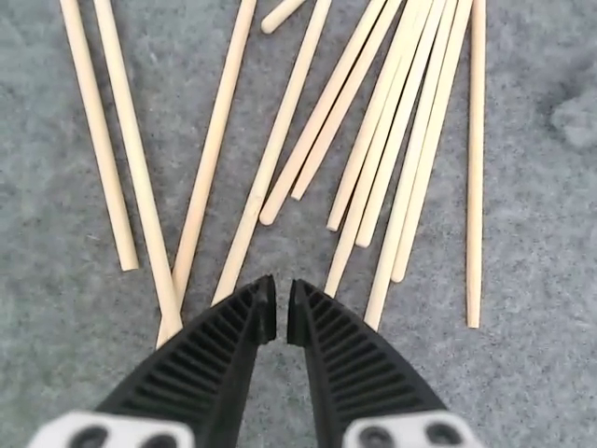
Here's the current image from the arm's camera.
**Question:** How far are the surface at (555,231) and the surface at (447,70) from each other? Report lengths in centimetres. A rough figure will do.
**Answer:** 8 cm

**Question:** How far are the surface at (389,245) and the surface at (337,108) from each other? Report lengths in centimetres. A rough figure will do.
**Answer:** 6 cm

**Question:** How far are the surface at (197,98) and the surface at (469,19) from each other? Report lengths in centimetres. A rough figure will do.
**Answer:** 13 cm

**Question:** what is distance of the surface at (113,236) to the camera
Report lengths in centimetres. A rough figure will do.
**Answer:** 15 cm

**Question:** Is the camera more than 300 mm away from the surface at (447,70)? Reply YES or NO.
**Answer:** NO

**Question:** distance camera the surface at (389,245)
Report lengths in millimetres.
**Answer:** 164 mm

